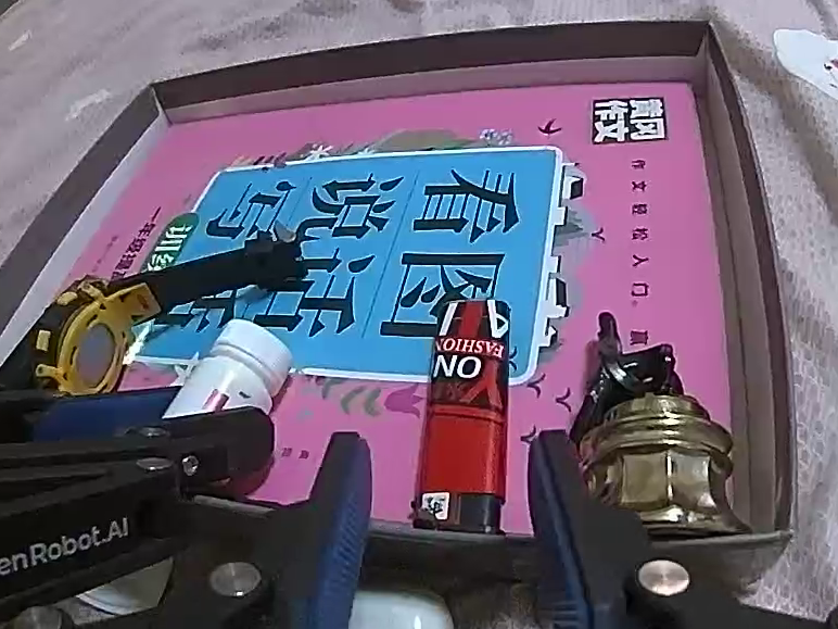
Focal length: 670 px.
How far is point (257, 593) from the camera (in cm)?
7.4
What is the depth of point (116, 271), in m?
0.279
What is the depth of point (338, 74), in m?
0.321
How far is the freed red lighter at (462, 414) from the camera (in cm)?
18.3
